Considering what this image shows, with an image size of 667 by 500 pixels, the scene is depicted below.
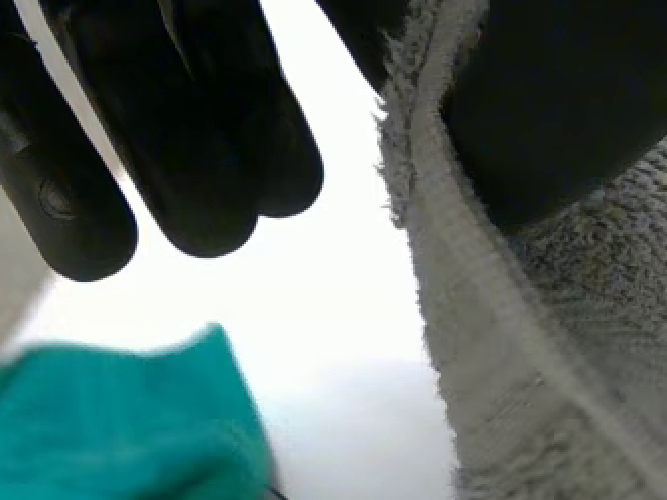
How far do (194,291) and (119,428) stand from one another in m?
0.14

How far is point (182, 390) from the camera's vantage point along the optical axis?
0.46 m

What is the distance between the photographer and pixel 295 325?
46.6 cm

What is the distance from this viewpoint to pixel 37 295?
2.313ft

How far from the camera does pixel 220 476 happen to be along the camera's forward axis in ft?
1.20

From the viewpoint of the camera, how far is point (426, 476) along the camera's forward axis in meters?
0.36

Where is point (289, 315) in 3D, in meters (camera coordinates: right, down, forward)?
(-0.027, 0.039, 0.474)

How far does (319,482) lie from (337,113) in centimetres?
26.5

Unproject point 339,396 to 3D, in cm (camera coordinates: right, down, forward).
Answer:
(0.3, 7.7, 41.7)

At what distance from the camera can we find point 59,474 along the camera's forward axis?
32.9cm

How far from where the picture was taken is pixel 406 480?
1.203 ft

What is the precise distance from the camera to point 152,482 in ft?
1.12

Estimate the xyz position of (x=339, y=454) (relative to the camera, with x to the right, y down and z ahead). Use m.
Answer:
(0.003, 0.103, 0.396)

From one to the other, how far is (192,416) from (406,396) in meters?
0.12

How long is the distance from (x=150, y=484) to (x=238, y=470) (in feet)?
0.15

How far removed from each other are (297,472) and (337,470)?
0.03 meters

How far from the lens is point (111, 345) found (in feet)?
1.91

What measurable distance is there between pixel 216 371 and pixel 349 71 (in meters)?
0.24
